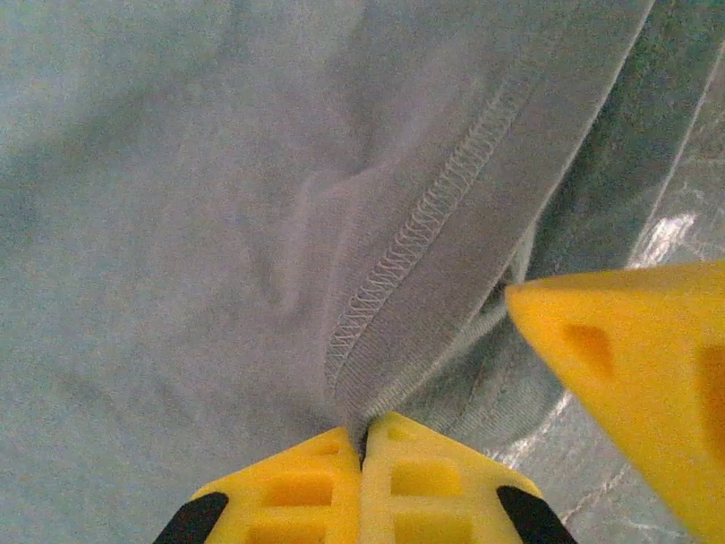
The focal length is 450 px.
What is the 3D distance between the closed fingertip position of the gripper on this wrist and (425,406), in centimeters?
2.1

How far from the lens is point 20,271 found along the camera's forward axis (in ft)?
0.444

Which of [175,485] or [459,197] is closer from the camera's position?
[459,197]

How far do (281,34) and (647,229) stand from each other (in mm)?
108

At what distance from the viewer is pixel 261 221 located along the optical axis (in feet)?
0.406

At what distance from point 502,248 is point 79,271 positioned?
12.0cm

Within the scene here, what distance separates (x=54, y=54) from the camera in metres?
0.129

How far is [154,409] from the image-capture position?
0.132 m

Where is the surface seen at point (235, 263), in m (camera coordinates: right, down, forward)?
(-0.034, -0.003, 0.125)

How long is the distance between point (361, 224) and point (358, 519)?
63 mm

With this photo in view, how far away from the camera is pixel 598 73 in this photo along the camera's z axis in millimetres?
99

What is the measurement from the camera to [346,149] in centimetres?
11.8

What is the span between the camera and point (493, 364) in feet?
0.362

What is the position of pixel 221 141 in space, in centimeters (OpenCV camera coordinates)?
(-3.8, -3.7, 12.4)

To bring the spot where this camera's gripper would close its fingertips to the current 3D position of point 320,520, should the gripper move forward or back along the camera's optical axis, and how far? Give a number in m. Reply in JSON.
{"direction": "back", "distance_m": 0.036}

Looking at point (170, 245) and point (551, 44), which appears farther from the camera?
point (170, 245)

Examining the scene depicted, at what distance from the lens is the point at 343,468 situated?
0.232 ft

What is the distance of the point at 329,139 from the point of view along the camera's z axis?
0.392 feet

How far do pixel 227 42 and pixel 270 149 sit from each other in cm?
3.2

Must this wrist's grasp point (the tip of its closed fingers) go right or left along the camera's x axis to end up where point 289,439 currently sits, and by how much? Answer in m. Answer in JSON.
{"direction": "left", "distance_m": 0.020}

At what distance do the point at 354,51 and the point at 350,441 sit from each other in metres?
0.096

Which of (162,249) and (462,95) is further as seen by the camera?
(162,249)

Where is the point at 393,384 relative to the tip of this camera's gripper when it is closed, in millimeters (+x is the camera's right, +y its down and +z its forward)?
(6, -13, -8)

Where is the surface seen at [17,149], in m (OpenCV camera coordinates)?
(-0.102, -0.037, 0.133)

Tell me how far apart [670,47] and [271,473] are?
0.423 feet
